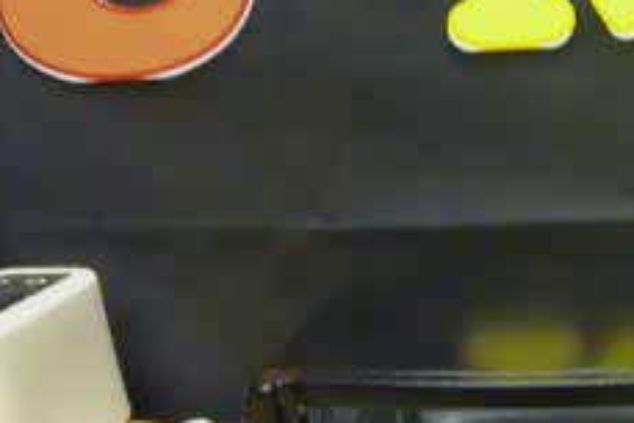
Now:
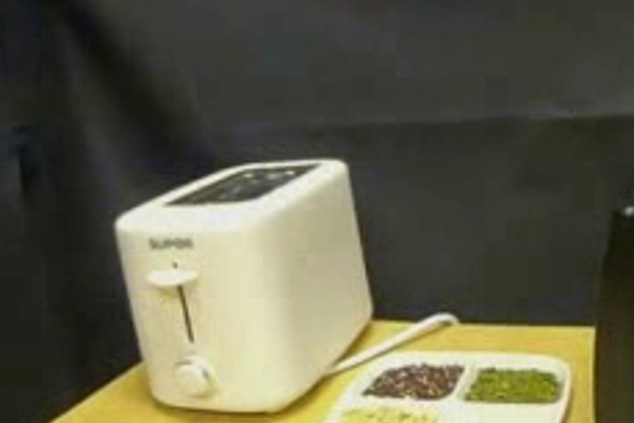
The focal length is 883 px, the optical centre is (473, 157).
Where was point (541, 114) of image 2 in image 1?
[294, 220]
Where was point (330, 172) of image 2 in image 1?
[78, 283]
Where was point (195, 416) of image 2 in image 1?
out of view
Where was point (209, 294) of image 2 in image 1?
out of view
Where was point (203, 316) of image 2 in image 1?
out of view
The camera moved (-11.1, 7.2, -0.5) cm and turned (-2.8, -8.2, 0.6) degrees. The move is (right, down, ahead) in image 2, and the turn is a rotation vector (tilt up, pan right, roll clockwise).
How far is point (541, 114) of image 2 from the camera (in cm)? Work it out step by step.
Same point in image 1: (294, 220)
Lens distortion: too large to triangulate
Estimated depth ≈ 81.6 cm
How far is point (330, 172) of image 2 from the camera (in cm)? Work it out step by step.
Same point in image 1: (78, 283)
Lens distortion: too large to triangulate
Estimated depth ≈ 71.8 cm
